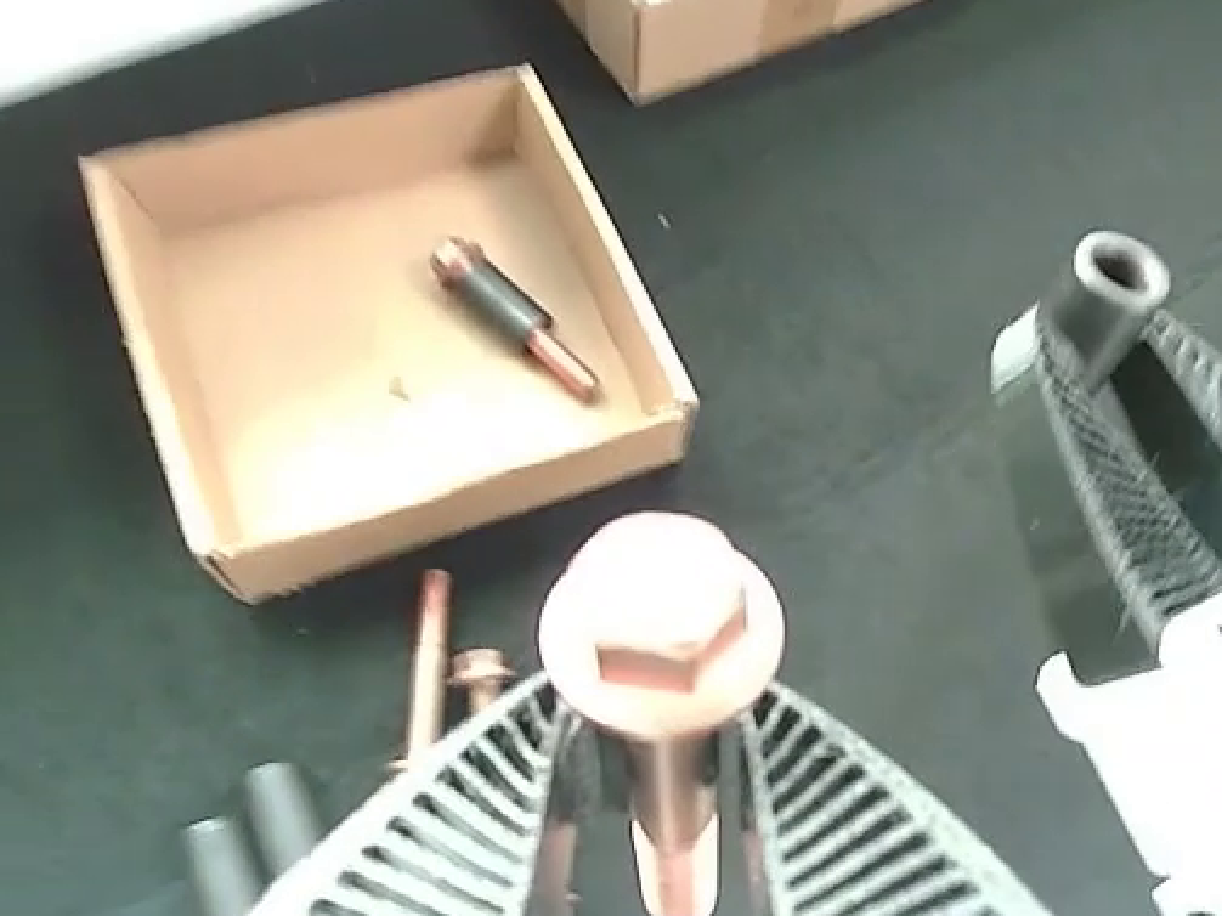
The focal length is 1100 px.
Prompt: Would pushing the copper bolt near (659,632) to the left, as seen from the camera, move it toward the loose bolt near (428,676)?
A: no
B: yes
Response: B

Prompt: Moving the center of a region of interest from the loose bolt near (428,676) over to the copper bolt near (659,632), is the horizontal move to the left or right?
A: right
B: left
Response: A

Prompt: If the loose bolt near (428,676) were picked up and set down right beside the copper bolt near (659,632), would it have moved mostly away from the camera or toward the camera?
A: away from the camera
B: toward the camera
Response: B

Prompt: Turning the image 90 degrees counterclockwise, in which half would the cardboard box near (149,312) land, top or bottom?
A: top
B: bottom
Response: B

